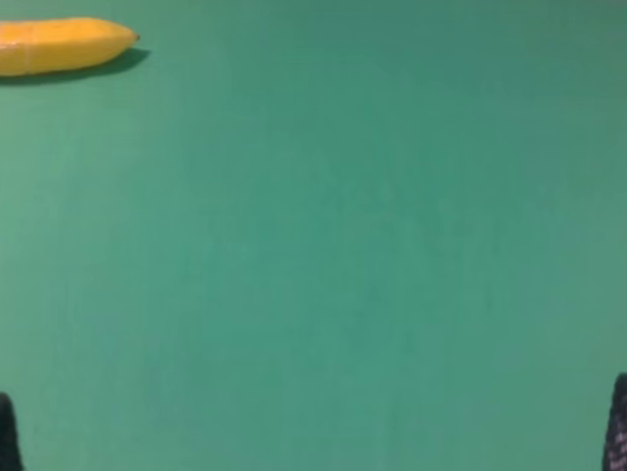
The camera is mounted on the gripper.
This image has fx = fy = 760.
[INFO] the spot at <110, 92> depth estimate: 20.8 inches
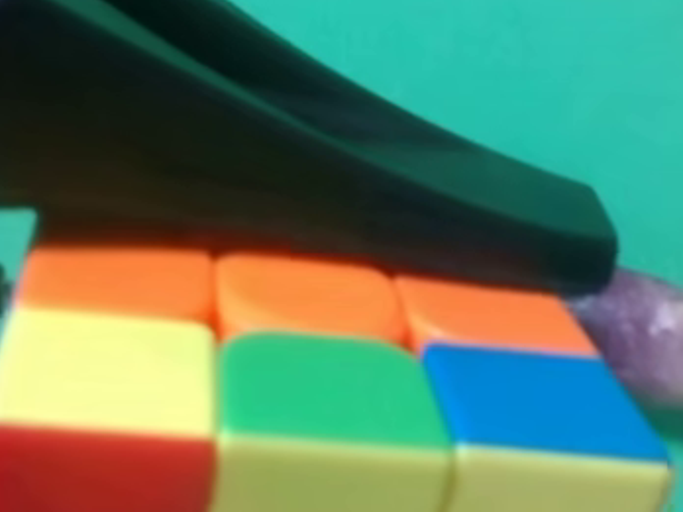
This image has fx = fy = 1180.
[INFO] the spot at <293, 326> depth estimate: 4.4 inches
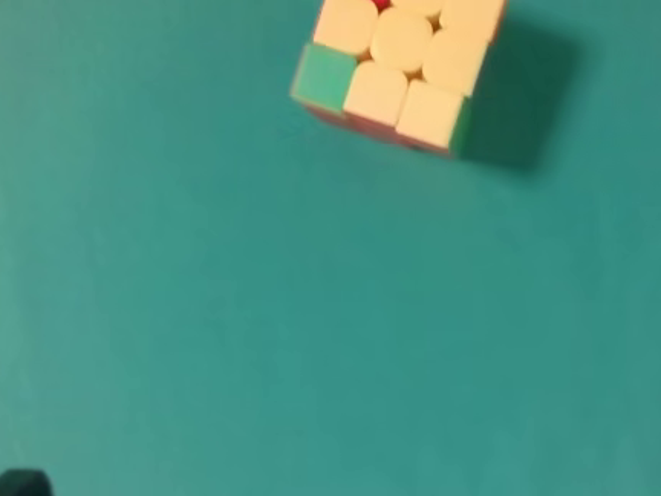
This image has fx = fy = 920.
[INFO] the spot at <349, 81> depth estimate: 12.1 inches
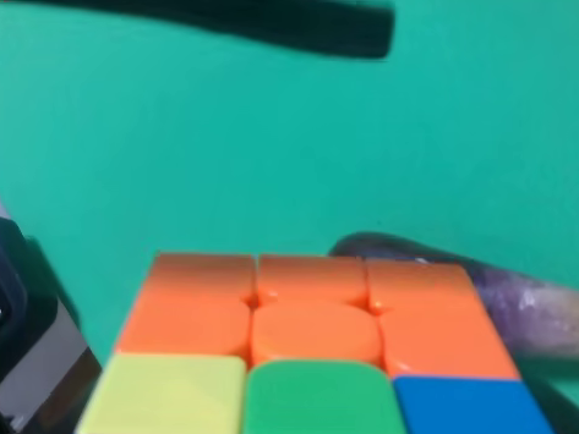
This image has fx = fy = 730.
[INFO] the spot at <455, 48> depth estimate: 15.3 inches
